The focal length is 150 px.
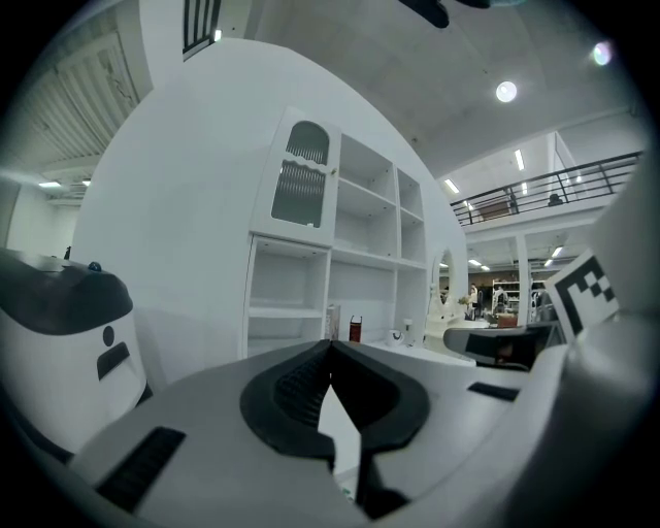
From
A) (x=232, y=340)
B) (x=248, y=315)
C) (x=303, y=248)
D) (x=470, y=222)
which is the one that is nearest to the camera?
(x=248, y=315)

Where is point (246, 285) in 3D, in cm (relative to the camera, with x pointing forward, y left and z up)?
(45.5, 25.9, -6.7)

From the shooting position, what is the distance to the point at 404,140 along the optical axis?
58.86 inches

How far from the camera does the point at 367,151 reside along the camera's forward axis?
79.0 cm

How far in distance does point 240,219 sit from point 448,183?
6586 mm

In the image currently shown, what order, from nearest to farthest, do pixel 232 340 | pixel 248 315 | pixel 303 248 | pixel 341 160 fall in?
1. pixel 248 315
2. pixel 303 248
3. pixel 232 340
4. pixel 341 160

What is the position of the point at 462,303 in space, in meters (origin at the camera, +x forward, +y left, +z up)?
(1.620, -1.717, -0.514)

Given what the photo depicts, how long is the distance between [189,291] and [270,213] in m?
0.530

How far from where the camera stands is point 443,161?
3860 millimetres

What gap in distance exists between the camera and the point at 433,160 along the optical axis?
13.323ft

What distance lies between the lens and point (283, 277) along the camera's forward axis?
0.744m

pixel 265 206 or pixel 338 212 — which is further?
pixel 338 212

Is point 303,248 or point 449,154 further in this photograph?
point 449,154

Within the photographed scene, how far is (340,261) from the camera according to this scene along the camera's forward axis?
90.2cm

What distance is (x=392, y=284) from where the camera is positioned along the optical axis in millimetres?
1104

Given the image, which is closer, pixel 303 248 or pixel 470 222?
pixel 303 248

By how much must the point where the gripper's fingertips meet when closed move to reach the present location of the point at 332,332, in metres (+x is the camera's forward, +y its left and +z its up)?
(0.494, -0.005, -0.227)

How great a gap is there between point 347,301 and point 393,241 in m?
0.437

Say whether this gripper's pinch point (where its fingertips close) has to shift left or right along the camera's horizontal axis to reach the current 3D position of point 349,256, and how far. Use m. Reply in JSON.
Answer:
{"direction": "right", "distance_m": 0.085}

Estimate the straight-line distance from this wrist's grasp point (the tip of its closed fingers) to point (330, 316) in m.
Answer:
0.489

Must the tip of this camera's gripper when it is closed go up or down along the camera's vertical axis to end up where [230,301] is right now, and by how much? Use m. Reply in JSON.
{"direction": "down", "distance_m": 0.121}

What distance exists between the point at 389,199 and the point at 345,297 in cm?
64.8

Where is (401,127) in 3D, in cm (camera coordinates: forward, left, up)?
(350.8, -215.3, 407.5)

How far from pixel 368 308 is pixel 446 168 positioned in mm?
5746

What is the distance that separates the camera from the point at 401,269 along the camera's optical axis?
1.027 metres

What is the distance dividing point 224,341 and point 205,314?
0.156 meters

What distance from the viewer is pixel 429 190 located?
157.8 cm
